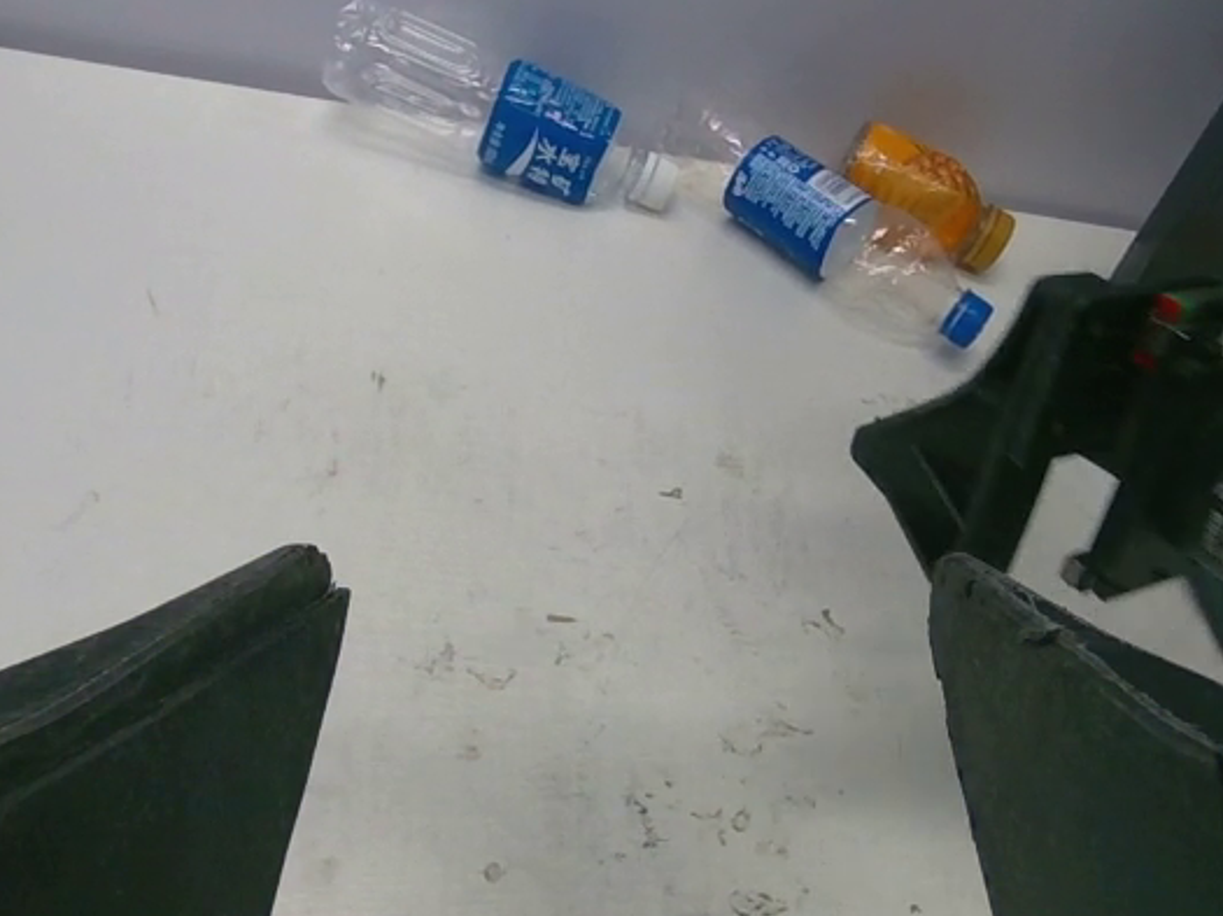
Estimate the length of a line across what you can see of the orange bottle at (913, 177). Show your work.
Actual size ≈ 11.7 cm
Opposite edges: (859, 135), (1002, 247)
Size in pixels = √((1002 - 859)² + (247 - 135)²) = 182 px
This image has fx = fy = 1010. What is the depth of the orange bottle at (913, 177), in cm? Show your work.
Distance from the camera = focal length × actual size / size in pixels = 1010 × 11.7 / 182 = 64.9 cm
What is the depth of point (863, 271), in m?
0.606
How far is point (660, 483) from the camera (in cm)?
49.9
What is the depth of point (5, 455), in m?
0.422
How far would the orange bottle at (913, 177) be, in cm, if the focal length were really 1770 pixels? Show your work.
Distance from the camera = focal length × actual size / size in pixels = 1770 × 11.7 / 182 = 113.8 cm
